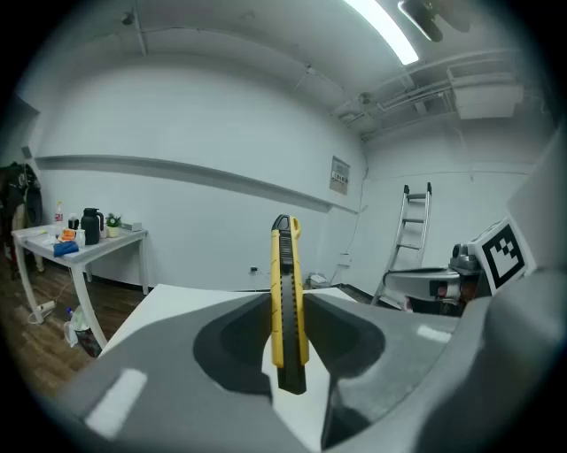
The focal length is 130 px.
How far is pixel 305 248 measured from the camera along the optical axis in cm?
187.5

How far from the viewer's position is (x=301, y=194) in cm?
167.0

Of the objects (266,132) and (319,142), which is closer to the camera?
(266,132)

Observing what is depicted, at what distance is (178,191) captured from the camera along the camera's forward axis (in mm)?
1134

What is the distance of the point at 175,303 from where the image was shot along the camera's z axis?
335 millimetres

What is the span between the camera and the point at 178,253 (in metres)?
1.194

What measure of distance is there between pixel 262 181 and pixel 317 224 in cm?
99.1

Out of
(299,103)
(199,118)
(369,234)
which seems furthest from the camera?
(369,234)

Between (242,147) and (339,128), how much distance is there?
1640 mm

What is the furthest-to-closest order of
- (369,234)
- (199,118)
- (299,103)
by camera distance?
1. (369,234)
2. (299,103)
3. (199,118)

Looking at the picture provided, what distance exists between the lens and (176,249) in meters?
1.184

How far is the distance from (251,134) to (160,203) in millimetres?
1216

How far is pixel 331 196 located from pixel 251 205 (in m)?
1.140

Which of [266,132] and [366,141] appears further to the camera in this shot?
[366,141]

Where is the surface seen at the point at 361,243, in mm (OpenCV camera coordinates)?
(1280, 288, 2037)

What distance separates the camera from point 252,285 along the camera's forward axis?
1602mm

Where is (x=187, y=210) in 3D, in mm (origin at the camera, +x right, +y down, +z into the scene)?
(-1006, -170, 1198)

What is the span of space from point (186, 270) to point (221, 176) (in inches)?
43.51

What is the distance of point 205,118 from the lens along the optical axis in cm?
106.7

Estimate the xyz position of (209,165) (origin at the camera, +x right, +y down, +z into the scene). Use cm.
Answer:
(-76.1, -62.4, 117.8)

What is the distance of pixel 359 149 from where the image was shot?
2050 mm

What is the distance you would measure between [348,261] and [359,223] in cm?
68.8

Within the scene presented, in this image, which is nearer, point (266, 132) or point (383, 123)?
point (266, 132)
